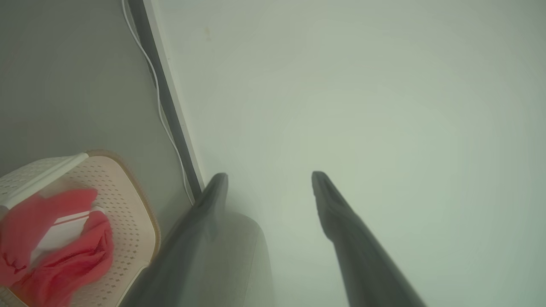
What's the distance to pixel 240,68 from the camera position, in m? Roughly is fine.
0.60 m
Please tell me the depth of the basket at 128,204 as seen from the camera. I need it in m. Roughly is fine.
0.44 m
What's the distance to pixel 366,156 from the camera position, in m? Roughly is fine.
0.69 m
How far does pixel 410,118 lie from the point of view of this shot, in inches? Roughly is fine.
24 in
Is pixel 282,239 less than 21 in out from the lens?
no
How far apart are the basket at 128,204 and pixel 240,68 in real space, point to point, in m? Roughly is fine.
0.46 m
